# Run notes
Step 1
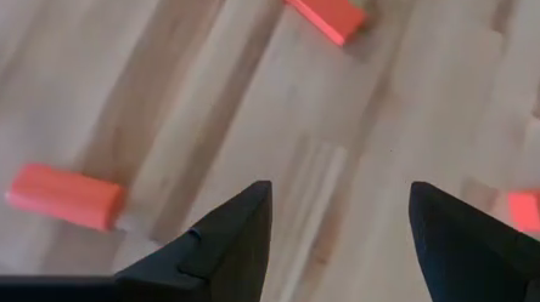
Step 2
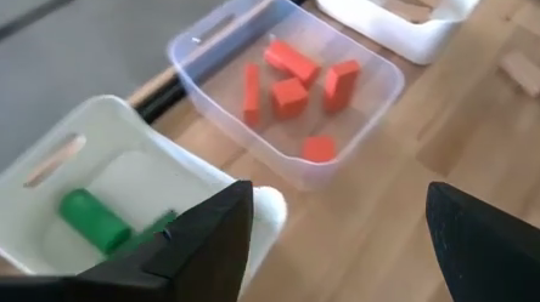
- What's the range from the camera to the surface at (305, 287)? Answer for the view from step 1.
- Roughly 28.4 cm.
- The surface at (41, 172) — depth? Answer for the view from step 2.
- Maybe 34.6 cm.
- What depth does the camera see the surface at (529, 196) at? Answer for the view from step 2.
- Its depth is about 38.7 cm.
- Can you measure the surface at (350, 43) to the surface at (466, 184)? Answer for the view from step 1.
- Approximately 14.5 cm.
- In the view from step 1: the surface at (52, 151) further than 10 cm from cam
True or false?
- True
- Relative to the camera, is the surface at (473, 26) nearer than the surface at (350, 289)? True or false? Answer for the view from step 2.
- False
